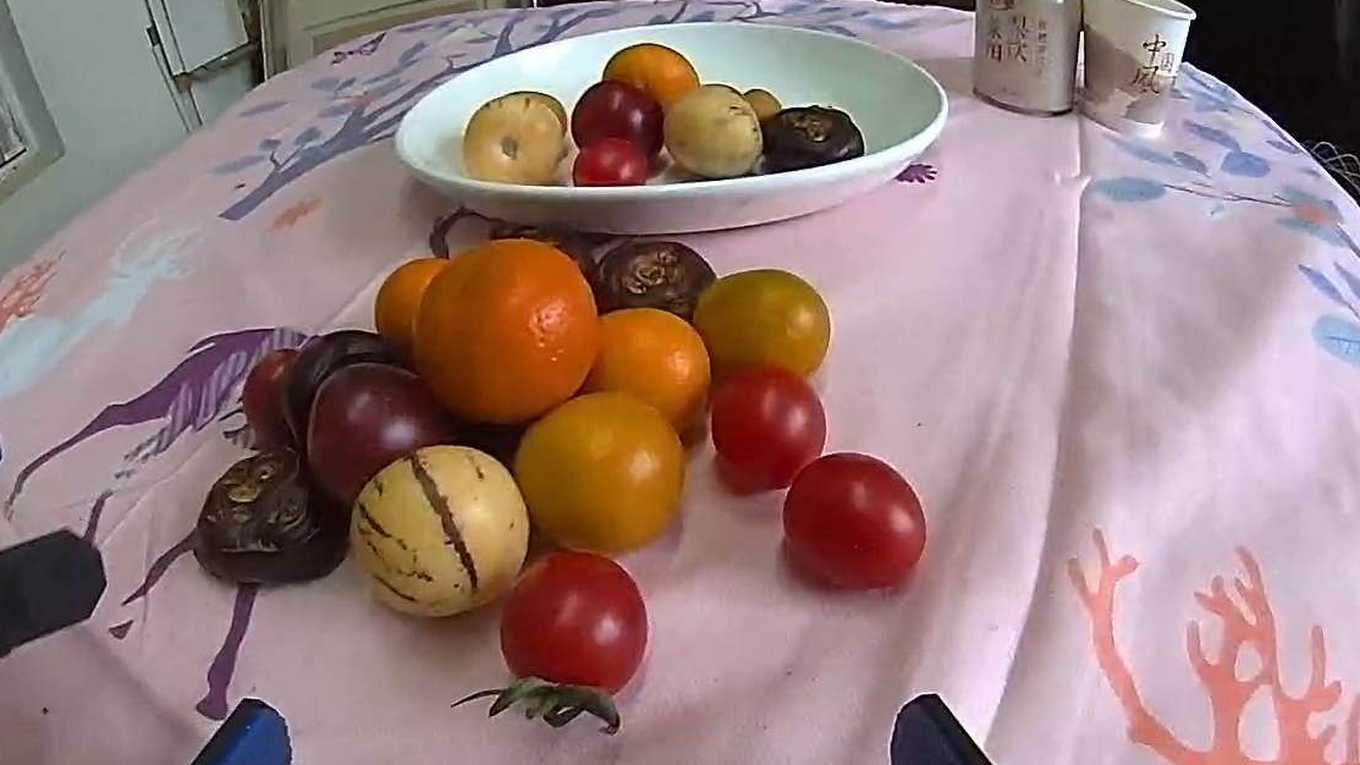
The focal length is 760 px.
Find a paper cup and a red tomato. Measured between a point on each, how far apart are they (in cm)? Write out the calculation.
Paper cup: at (1134, 32), depth ≈ 26.4 cm
Red tomato: at (855, 528), depth ≈ 14.9 cm
Offset across the image ≈ 34.3 cm
Depth offset = 26.4 - 14.9 = 11.5 cm
Total distance = sqrt(offset across the image^2 + depth offset^2) = sqrt(34.3^2 + 11.5^2) = 36.2 cm
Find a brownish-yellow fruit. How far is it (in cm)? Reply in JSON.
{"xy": [712, 137], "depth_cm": 26.4}
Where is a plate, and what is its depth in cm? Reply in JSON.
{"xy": [896, 104], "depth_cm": 30.3}
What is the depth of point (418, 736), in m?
0.153
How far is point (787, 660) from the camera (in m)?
0.151
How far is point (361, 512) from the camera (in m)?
0.153
